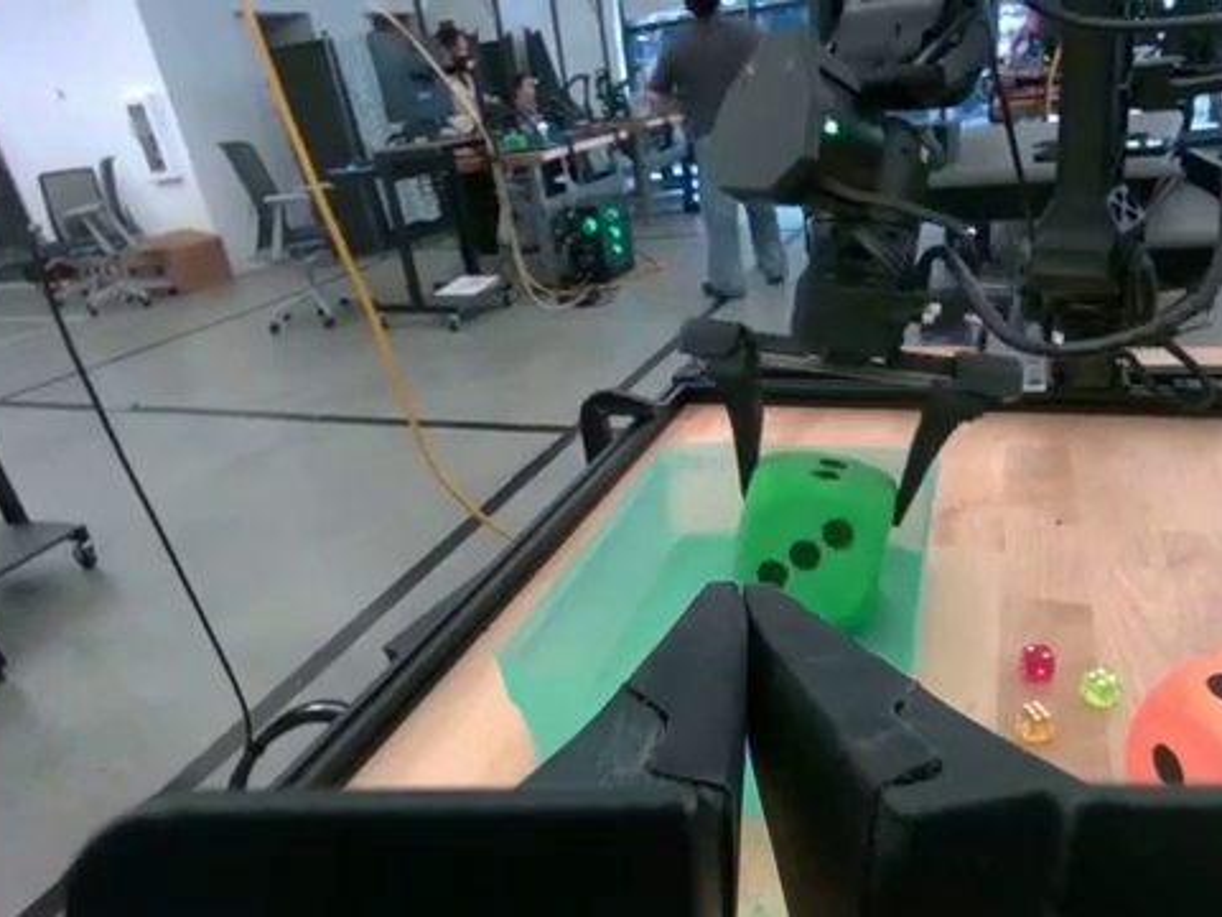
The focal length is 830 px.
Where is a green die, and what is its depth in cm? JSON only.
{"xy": [818, 510], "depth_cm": 44.0}
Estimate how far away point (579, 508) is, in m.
0.62
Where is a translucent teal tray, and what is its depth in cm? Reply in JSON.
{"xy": [660, 551], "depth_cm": 54.3}
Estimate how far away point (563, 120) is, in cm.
465.2
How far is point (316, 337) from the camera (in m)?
4.53
